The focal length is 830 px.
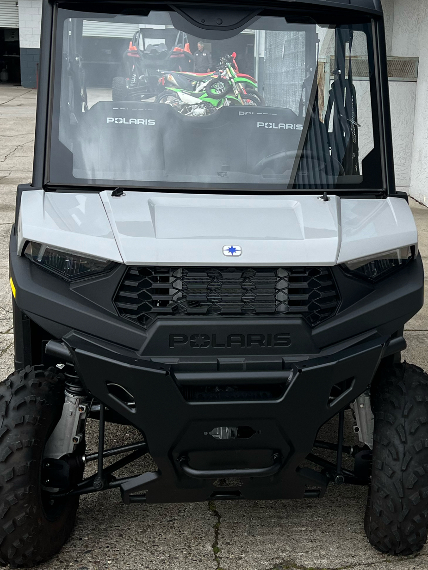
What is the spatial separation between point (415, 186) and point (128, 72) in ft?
29.6

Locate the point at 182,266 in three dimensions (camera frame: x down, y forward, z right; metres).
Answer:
(-0.06, 2.78, -0.10)

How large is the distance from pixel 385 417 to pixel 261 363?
642 mm

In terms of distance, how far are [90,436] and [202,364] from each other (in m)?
1.47

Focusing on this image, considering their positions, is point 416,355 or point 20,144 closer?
point 416,355

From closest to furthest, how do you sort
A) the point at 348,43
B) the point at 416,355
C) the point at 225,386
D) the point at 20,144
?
1. the point at 225,386
2. the point at 348,43
3. the point at 416,355
4. the point at 20,144

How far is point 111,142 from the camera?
126 inches

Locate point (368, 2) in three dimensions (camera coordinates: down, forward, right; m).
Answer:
(-1.13, 3.26, 0.62)

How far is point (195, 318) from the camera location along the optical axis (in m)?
2.79

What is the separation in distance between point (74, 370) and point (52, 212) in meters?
0.57

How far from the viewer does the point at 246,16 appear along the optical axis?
314 centimetres

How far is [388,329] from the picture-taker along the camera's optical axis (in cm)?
297

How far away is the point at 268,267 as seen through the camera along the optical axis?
9.25 feet

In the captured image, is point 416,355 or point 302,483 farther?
point 416,355

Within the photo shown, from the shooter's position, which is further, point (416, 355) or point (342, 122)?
point (416, 355)

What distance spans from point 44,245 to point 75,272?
15 centimetres

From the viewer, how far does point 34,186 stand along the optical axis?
3183 mm

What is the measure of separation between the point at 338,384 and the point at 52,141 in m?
1.41

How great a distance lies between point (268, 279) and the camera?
2835mm

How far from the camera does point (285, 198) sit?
3.14 m

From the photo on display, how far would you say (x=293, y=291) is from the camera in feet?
9.41

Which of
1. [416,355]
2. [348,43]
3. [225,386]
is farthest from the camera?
[416,355]

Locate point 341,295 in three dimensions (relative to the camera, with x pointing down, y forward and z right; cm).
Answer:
(4, 291, 45)
